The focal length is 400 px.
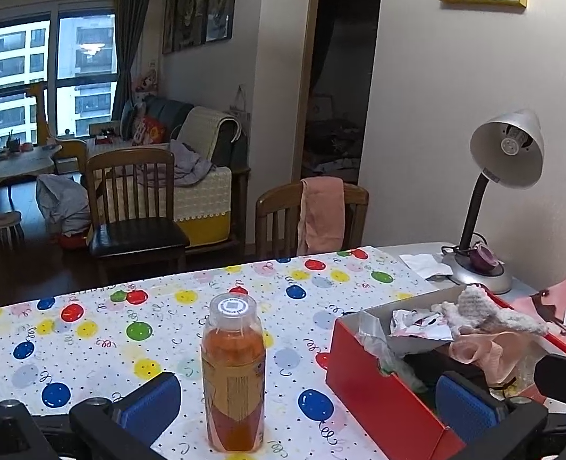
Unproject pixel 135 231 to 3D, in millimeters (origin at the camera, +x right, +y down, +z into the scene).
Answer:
(-686, -6, 1772)

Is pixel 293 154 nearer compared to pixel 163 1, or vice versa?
pixel 293 154

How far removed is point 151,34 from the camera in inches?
165.37

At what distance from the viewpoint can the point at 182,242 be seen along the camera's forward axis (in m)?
1.683

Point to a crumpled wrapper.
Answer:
(420, 325)

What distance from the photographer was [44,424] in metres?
0.075

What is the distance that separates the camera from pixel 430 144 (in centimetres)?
113.7

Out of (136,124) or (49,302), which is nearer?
(49,302)

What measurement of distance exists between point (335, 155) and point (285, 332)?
3313 mm

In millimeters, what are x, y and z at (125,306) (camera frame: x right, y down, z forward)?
(-279, 127, 656)

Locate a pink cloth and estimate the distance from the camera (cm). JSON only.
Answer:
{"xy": [483, 354], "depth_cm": 44.0}

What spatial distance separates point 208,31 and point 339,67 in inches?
67.18

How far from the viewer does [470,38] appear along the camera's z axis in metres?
0.935

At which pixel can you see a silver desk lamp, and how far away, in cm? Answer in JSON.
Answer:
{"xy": [517, 162], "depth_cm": 62.3}

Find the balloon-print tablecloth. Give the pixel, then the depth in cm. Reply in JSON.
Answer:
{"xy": [90, 346], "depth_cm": 54.5}

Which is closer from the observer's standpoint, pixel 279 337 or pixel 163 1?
pixel 279 337

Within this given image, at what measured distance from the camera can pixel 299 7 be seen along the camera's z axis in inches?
81.77

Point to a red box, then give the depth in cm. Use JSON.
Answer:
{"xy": [385, 400], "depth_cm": 39.9}

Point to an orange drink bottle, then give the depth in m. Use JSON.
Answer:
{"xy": [235, 378], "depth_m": 0.355}

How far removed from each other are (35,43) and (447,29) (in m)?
4.729

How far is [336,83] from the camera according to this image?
13.402ft

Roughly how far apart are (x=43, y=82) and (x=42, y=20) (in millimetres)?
802

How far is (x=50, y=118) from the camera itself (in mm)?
4134
